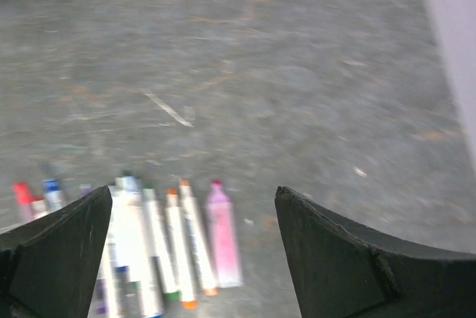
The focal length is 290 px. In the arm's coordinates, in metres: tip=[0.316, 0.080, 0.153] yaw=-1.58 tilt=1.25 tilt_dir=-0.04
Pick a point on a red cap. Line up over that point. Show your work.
Red cap: at (21, 188)
Spot straight below the gripper: (180, 226)
Offset right in the picture: about -0.159 m
Offset up in the picture: about 0.036 m
Picture right, in the arm's axes = (cos(yaw), sin(yaw)) = (cos(-1.58), sin(-1.58)) = (-0.009, -1.000)
Picture up, in the arm's axes = (-sin(yaw), cos(yaw)) = (1.000, -0.009)
Move = offset right * picture right + offset up * picture up = -0.159 * (-0.009, -1.000) + 0.036 * (1.000, -0.009) = (0.037, 0.159) m
Goal = tip + move = (0.316, 0.080) + (0.037, 0.159) = (0.353, 0.239) m
Distance to move = sqrt(0.037^2 + 0.159^2) = 0.163 m
Lined up before moving (within 0.02 m)? 0.163 >= 0.02, so no
